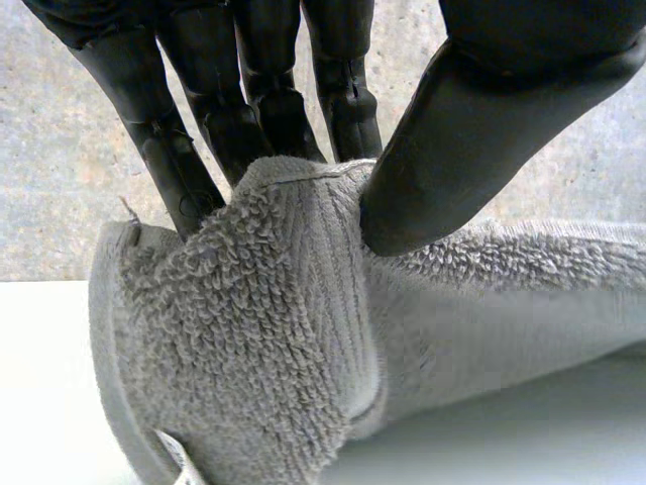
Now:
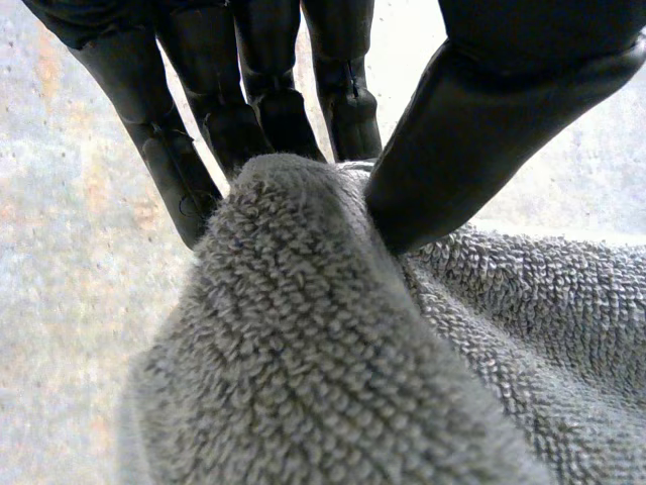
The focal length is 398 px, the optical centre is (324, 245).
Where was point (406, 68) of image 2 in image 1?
out of view
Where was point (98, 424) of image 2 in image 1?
[84, 160]
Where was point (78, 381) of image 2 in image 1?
[68, 118]
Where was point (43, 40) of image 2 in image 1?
out of view
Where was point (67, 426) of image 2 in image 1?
[57, 154]
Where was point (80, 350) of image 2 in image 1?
[71, 90]
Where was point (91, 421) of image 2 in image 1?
[78, 156]
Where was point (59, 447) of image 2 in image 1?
[50, 168]
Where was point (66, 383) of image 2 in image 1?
[57, 116]
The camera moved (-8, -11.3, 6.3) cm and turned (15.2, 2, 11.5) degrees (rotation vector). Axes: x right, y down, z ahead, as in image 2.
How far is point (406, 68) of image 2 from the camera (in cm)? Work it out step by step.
Same point in image 1: out of view, so can't triangulate
Depth ≈ 73.2 cm
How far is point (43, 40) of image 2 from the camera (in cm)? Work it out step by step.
Same point in image 1: out of view, so can't triangulate
Depth ≈ 48.2 cm
